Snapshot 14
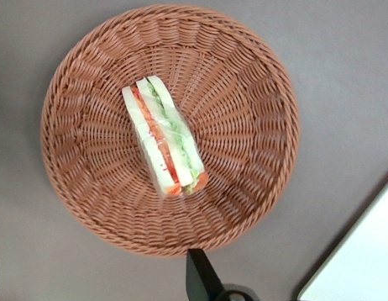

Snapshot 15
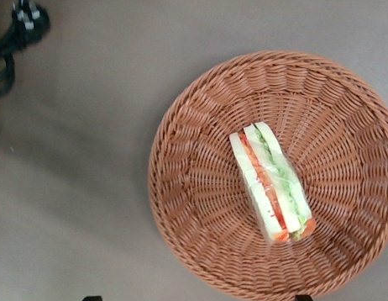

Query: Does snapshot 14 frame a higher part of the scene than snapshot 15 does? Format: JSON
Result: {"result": "no"}
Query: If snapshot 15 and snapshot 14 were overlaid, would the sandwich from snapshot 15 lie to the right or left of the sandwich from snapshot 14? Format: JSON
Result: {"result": "right"}
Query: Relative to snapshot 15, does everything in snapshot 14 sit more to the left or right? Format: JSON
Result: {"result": "left"}
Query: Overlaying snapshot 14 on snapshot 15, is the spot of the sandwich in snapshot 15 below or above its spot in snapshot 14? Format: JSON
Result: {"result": "below"}
